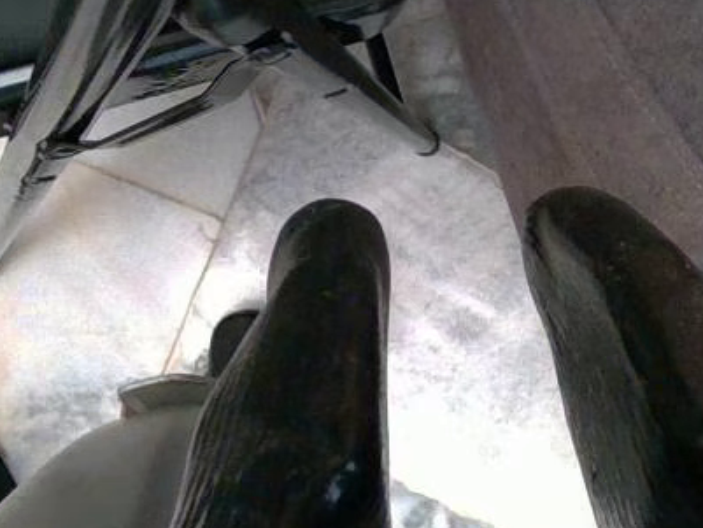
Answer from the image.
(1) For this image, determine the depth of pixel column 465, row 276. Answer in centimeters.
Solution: 64.4cm.
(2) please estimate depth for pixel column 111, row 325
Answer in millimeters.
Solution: 631mm.
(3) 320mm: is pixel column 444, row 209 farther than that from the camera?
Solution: Yep.
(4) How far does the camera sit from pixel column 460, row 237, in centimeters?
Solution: 64.3cm.
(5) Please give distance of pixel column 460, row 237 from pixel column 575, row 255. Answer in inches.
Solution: 22.4in.
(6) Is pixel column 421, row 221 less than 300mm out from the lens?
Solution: Nope.
